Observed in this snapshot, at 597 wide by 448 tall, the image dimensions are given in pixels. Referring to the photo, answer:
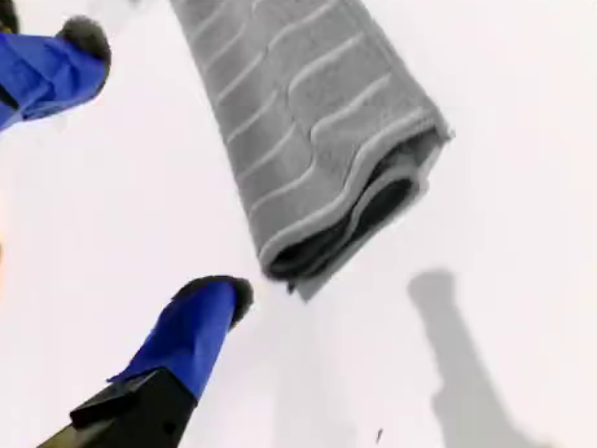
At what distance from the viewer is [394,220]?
0.767 feet

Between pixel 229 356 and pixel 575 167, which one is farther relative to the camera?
pixel 229 356

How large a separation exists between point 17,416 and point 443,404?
508 millimetres

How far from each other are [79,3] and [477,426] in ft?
1.63

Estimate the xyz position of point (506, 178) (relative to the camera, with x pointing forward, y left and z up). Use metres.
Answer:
(0.199, -0.069, 0.015)

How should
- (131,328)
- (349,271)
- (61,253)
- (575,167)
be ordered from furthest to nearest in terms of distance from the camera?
1. (61,253)
2. (131,328)
3. (349,271)
4. (575,167)

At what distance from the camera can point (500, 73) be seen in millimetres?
204

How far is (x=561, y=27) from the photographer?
18.9 cm

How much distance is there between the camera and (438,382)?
0.689ft

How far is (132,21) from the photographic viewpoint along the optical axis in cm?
43.2

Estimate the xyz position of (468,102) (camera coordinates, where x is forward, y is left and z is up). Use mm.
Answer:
(213, -60, 43)

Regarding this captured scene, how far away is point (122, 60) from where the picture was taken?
0.44 metres

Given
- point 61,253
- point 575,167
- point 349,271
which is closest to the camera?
point 575,167

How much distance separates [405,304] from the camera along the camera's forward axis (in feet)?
0.74

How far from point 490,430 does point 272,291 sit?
0.409 feet

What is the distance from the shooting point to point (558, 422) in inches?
7.03

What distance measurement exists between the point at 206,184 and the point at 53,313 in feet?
0.87

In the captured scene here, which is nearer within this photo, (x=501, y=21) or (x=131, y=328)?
(x=501, y=21)

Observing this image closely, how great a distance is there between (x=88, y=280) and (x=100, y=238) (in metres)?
0.04

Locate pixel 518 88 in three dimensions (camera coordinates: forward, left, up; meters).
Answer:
(0.199, -0.073, 0.045)

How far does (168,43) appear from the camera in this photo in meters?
0.39

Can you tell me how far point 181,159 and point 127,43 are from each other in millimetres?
135

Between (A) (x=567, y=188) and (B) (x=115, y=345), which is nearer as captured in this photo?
(A) (x=567, y=188)
